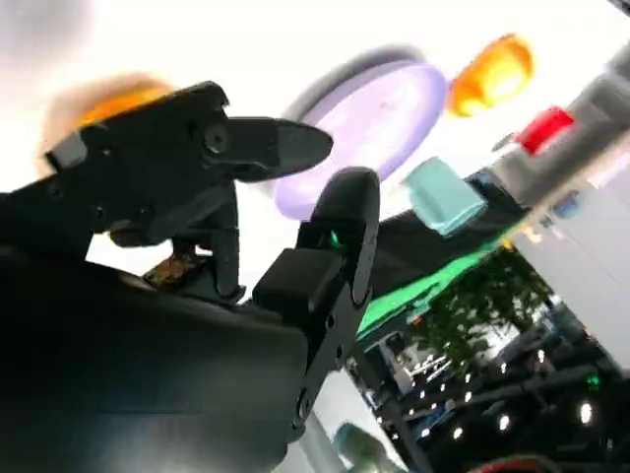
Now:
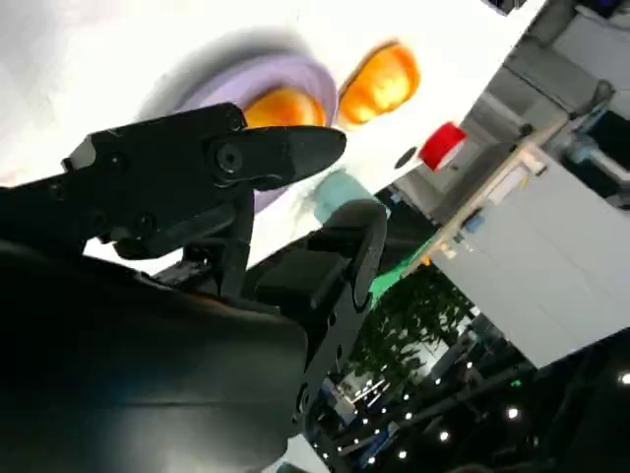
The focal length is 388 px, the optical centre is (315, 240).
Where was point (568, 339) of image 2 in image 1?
out of view
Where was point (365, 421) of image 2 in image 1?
[422, 394]
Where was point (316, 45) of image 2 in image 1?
[433, 47]
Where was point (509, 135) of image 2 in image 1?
[624, 114]
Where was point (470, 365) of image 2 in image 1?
[541, 354]
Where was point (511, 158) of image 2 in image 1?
[622, 138]
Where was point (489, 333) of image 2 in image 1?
[568, 324]
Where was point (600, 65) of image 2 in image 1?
out of view
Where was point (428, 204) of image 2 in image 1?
[518, 187]
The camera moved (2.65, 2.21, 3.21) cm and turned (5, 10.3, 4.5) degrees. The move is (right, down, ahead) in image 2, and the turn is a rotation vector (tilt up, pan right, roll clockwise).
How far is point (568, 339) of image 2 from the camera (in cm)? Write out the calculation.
Same point in image 1: out of view, so can't triangulate
Estimated depth ≈ 238.4 cm
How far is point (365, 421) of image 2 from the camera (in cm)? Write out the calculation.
Same point in image 1: (422, 394)
Lens distortion: small
Corrected for the turn = (422, 394) rotated by (-5, -10.3, -4.5) degrees = (365, 422)
Disparity in y = 422 - 421 = 1 px, too small to triangulate
Estimated depth ≈ 488.1 cm
